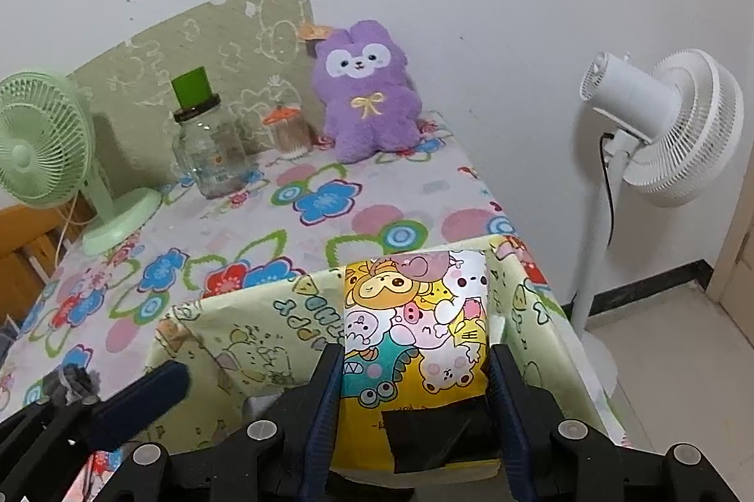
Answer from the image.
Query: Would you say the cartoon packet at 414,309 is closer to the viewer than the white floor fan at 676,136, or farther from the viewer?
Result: closer
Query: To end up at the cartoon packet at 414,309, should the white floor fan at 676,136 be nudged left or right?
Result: left
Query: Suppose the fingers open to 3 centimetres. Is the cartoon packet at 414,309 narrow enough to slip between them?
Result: no
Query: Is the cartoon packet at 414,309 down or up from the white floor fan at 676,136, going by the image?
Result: down
